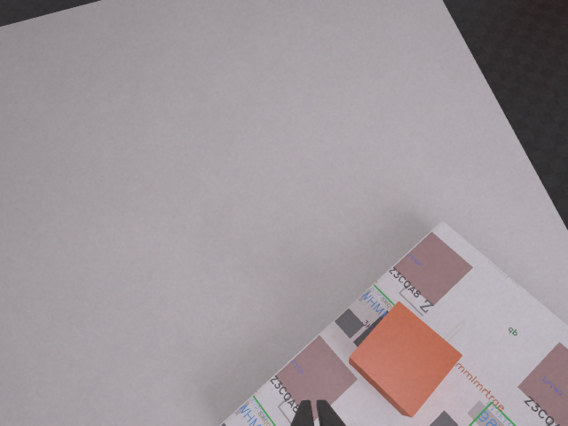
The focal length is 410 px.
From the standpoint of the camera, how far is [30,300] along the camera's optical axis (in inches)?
14.03

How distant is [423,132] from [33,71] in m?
0.444

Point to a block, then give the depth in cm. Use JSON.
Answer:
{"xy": [404, 359], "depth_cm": 23.4}

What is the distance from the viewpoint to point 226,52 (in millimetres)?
448

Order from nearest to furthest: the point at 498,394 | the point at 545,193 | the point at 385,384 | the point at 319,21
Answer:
1. the point at 385,384
2. the point at 498,394
3. the point at 545,193
4. the point at 319,21

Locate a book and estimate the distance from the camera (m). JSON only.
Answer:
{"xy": [467, 314], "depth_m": 0.281}

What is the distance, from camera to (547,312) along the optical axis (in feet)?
0.902

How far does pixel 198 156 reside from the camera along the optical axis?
39.5 centimetres

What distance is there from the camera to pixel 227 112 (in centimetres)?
41.3

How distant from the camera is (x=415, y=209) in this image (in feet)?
1.124

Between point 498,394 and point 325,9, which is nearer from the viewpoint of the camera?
point 498,394

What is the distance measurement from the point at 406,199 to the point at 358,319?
4.59 inches

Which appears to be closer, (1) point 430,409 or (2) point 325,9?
(1) point 430,409

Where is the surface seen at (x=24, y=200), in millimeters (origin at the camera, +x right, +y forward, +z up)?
(-256, 402, 13)

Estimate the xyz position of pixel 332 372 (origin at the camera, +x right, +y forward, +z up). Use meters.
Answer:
(0.033, 0.278, -0.108)

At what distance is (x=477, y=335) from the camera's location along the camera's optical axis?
10.83 inches

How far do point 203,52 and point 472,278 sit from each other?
35.5 centimetres

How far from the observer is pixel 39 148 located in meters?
0.427

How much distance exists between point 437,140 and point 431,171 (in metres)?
0.033
